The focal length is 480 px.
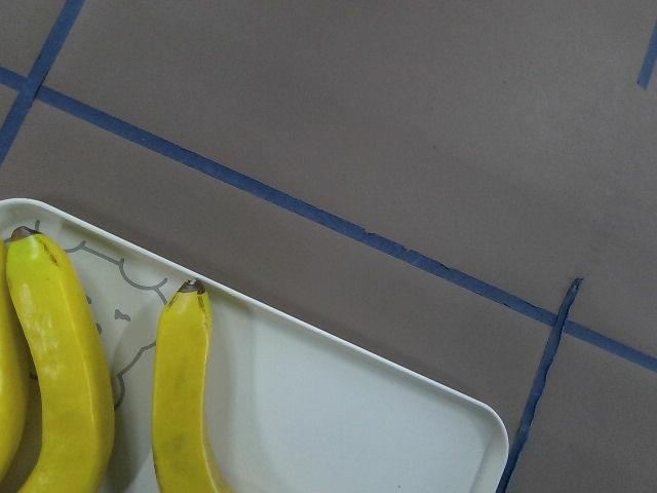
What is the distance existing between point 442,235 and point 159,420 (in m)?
0.222

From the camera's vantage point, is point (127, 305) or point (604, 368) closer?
point (127, 305)

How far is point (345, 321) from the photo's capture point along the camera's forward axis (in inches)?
13.06

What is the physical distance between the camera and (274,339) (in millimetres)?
318

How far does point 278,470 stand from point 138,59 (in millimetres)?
286

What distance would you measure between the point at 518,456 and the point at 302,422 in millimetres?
166

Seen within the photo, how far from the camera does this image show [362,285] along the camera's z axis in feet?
1.100

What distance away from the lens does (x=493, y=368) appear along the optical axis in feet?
1.153

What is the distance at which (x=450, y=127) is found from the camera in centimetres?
35.3

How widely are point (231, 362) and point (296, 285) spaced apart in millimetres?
66

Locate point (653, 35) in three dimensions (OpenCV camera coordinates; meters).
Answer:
(0.269, -0.177, 0.392)

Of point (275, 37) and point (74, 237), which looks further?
point (275, 37)

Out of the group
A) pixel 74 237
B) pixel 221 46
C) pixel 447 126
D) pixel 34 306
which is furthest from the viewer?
pixel 447 126

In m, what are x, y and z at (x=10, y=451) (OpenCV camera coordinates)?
(-0.175, 0.111, 0.261)

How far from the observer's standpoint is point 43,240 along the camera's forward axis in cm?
26.8

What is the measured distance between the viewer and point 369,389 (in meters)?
0.329

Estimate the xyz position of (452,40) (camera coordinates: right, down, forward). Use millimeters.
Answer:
(92, -156, 357)

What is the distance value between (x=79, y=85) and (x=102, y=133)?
3.3 cm

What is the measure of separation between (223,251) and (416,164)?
0.151m

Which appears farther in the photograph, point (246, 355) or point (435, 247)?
point (435, 247)

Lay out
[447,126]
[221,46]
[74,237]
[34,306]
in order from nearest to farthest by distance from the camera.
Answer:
1. [34,306]
2. [74,237]
3. [221,46]
4. [447,126]

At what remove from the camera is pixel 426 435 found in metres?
0.335

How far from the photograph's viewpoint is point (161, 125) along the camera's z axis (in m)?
0.314
